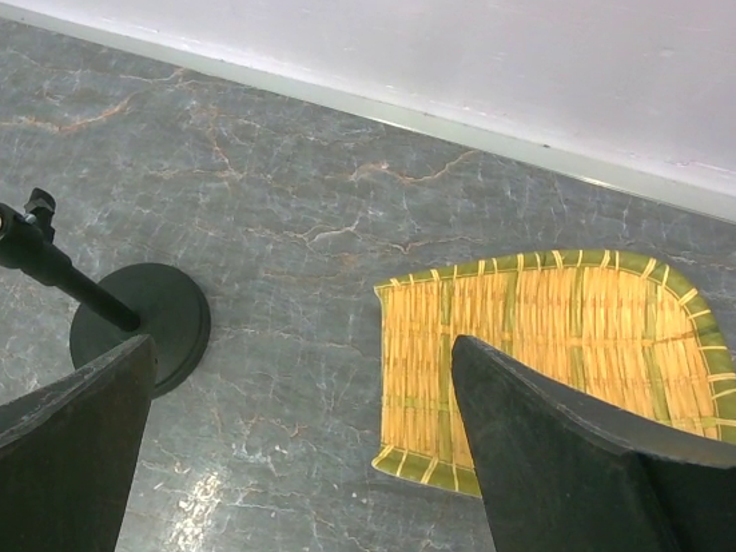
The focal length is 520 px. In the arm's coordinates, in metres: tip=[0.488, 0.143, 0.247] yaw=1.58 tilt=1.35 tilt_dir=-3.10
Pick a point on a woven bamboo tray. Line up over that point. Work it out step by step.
Woven bamboo tray: at (613, 324)
Where the gripper would land: (352, 466)
Gap right in the image ~ 0.181 m
Gap up in the image ~ 0.082 m
Image right, in the arm's axes = (cos(yaw), sin(yaw)) = (cos(1.58), sin(1.58)) = (-0.009, 1.000)
Image up, in the arm's axes = (-sin(yaw), cos(yaw)) = (-1.000, -0.009)
Move = gap right * image right + gap up * image up = 0.181 * (-0.009, 1.000) + 0.082 * (-1.000, -0.009) = (-0.084, 0.180) m
Target = tip + move = (0.488, 0.143) + (-0.084, 0.180) = (0.404, 0.323) m
Length of the move = sqrt((-0.084)**2 + 0.180**2) = 0.199 m
Lined up already (within 0.02 m)? 0.199 >= 0.02, so no
